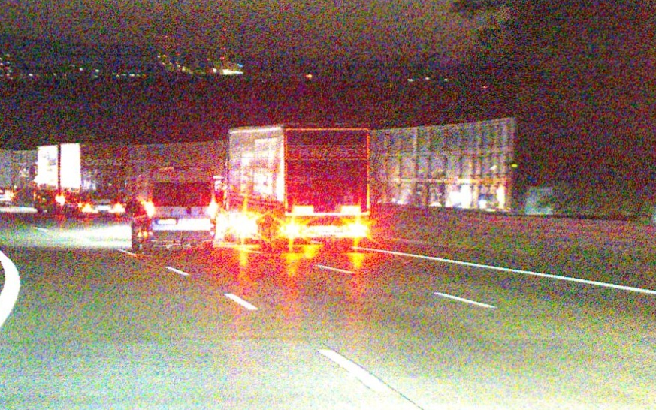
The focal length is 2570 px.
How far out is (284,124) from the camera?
246 ft

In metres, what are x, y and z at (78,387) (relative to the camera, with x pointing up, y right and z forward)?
(-1.59, -2.17, 22.38)

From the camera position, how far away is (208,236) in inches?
2841

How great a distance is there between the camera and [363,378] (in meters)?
23.6

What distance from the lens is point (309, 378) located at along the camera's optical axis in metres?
23.5

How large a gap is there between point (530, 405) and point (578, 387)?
210 centimetres

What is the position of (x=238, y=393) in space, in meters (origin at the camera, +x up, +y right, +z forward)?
(-1.60, -0.76, 22.02)

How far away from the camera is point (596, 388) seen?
73.8 feet

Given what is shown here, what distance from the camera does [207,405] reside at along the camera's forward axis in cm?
2036

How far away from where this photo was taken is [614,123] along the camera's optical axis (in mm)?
76994

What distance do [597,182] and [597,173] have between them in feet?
0.86

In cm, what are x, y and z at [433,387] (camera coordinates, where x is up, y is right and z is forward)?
(-158, 92, 2246)

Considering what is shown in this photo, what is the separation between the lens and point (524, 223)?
79507 mm

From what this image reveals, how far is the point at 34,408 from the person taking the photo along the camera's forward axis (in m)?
20.1
